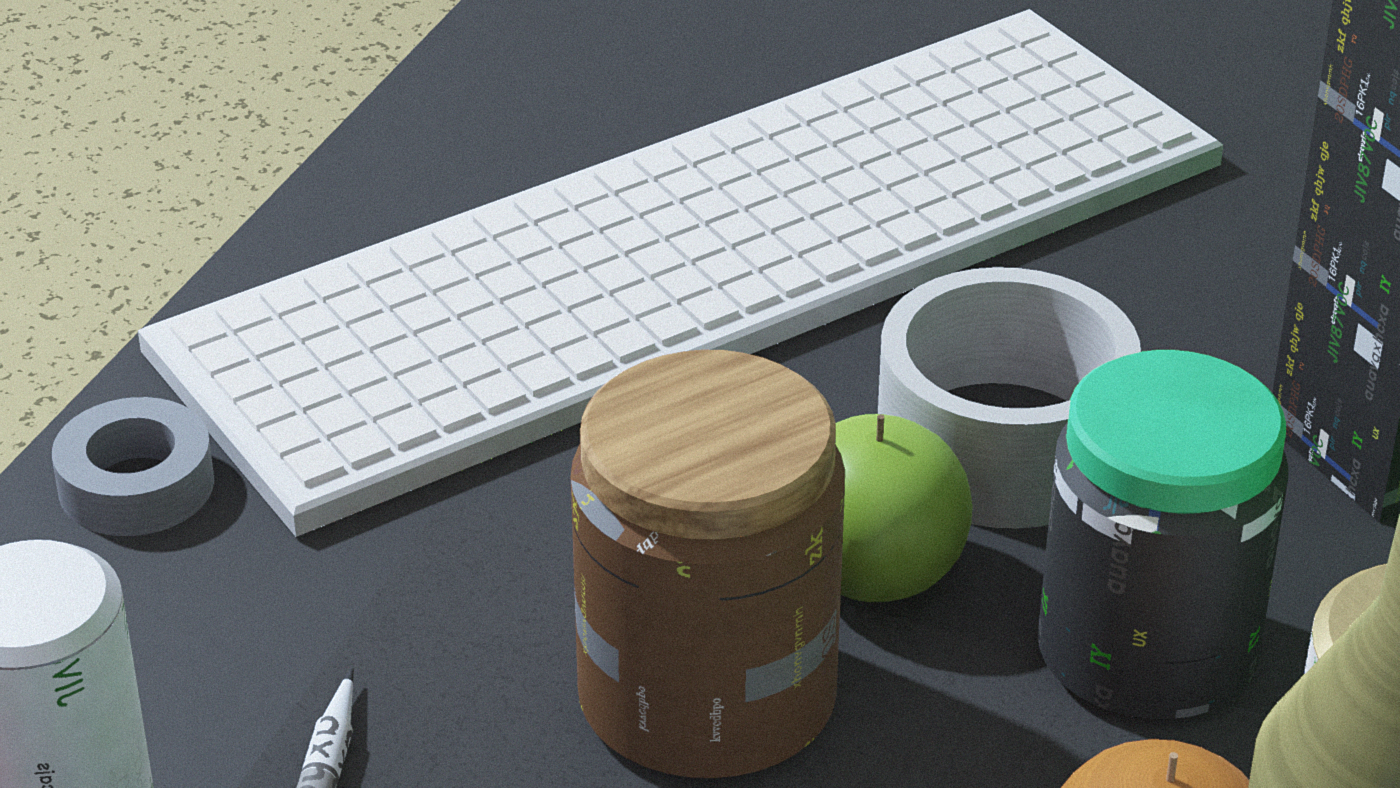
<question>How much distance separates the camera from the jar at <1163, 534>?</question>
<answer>~92.9 cm</answer>
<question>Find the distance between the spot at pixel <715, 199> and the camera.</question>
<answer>~119.7 cm</answer>
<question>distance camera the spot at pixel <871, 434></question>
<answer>~100.8 cm</answer>
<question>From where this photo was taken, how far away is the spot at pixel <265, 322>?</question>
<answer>~113.5 cm</answer>
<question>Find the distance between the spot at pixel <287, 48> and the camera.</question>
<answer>~280.7 cm</answer>
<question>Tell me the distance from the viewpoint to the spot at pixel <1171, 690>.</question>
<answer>~97.0 cm</answer>
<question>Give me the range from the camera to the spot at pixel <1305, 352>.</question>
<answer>~107.2 cm</answer>
